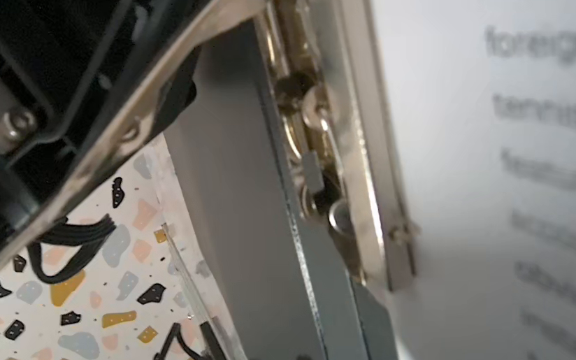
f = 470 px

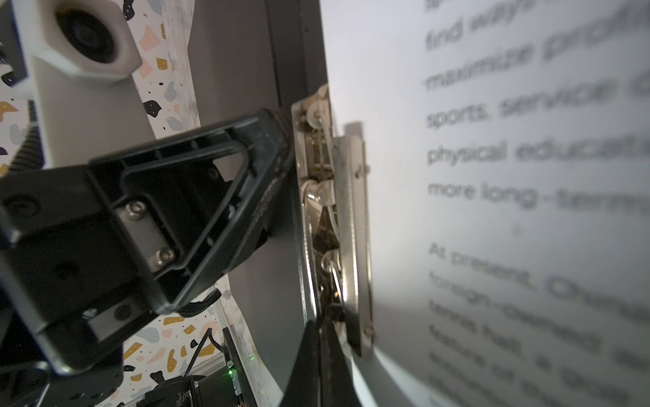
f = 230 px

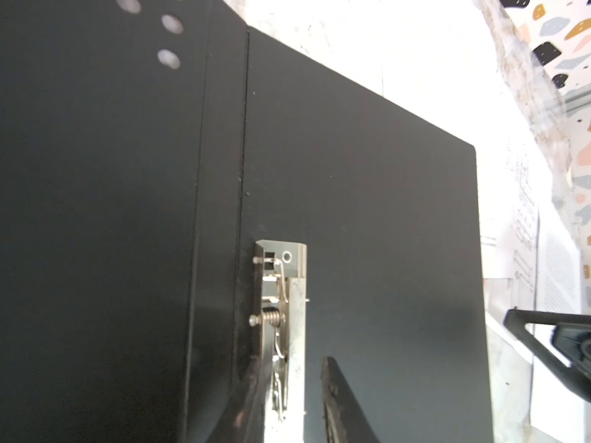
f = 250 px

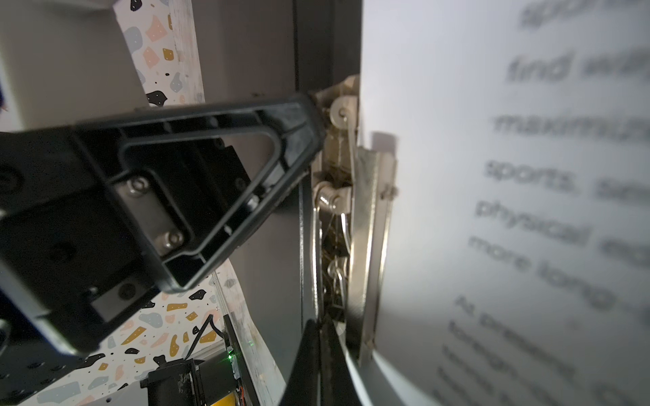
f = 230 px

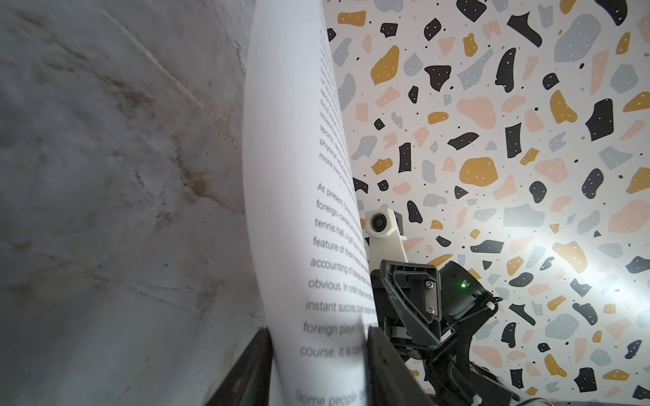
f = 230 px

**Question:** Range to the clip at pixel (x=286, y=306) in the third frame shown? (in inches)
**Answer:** 4.4

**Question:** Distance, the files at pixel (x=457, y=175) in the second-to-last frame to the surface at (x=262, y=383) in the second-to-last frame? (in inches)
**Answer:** 13.9

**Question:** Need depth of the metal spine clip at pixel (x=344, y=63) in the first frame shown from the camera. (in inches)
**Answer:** 2.8

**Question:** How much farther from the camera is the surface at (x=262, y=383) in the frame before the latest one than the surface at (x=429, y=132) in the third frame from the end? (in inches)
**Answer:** 3.2

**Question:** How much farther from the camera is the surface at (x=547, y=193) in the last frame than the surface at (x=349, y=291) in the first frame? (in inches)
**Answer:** 12.1

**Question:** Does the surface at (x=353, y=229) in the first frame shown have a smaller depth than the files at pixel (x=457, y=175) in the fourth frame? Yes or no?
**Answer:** no

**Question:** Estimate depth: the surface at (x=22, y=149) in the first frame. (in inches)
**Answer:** 3.9

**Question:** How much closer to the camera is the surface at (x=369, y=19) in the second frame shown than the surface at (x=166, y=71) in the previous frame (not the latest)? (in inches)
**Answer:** 17.8

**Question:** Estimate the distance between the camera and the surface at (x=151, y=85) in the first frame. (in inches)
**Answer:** 3.2

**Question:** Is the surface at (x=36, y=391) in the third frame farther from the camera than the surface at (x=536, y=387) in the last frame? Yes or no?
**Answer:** no

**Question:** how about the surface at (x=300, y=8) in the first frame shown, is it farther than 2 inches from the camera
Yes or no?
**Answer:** yes

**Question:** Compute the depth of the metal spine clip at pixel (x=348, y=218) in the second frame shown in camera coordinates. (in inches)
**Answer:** 2.8

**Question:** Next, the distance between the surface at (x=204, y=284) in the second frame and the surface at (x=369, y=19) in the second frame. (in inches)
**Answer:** 4.2

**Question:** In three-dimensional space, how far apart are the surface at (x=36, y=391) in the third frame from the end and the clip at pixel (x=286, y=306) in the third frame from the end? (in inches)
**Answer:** 3.3

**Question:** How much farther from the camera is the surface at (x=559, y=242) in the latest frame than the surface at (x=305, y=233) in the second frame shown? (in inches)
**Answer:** 13.8

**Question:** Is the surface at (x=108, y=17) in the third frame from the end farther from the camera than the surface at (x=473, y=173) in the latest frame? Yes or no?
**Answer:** no

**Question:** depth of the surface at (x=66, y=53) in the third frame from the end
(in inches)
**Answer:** 3.4

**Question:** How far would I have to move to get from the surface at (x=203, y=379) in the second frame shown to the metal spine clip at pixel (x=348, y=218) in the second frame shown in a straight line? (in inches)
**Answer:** 17.9

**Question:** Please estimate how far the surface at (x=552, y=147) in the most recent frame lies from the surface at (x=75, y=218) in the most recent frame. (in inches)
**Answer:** 24.0

